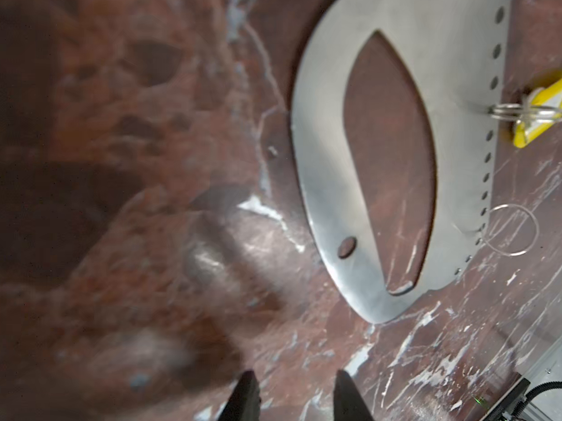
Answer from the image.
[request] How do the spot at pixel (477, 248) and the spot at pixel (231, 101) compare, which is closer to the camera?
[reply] the spot at pixel (231, 101)
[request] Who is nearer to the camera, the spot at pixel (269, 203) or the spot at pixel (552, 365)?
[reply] the spot at pixel (269, 203)
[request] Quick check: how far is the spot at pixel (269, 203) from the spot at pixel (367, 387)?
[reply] roughly 5.1 in
